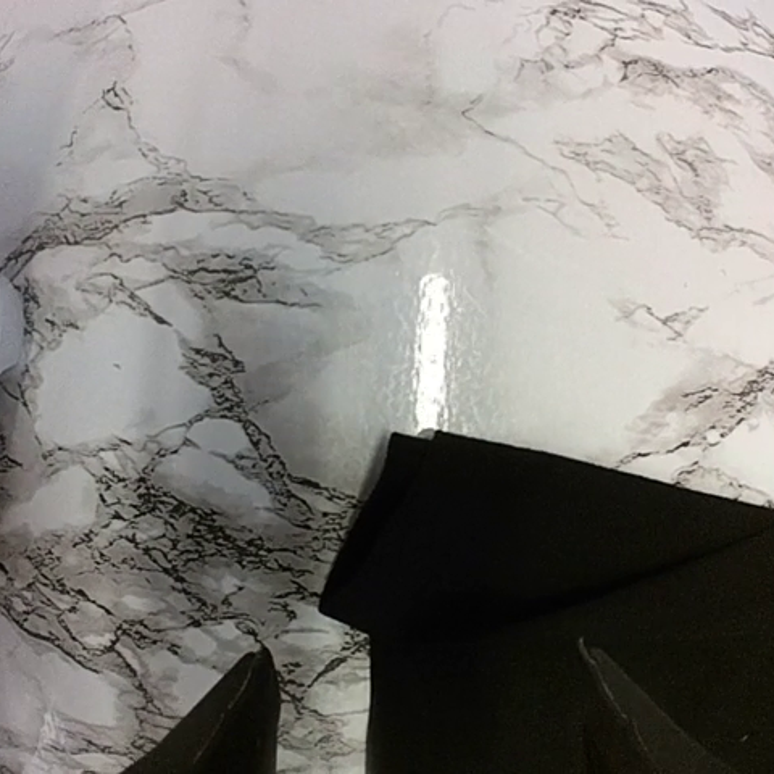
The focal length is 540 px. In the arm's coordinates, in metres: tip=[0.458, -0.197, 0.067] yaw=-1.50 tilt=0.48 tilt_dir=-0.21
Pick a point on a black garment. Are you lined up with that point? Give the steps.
Black garment: pixel (768, 624)
Going straight down, the gripper lands at: (395, 589)
Offset right in the picture ≈ 0.140 m
Offset up in the picture ≈ -0.033 m
Picture right, in the arm's axes = (cos(yaw), sin(yaw)) = (cos(-1.50), sin(-1.50)) = (0.071, -0.997)
Picture up, in the arm's axes = (-sin(yaw), cos(yaw)) = (0.997, 0.071)
Move = offset right × picture right + offset up × picture up = 0.140 × (0.071, -0.997) + (-0.033) × (0.997, 0.071) = (-0.023, -0.142) m
Target = tip + move = (0.458, -0.197) + (-0.023, -0.142) = (0.435, -0.339) m
Distance to move = √((-0.023)² + (-0.142)²) = 0.144 m
Lined up (within 0.02 m)? 0.144 ≥ 0.02, so no
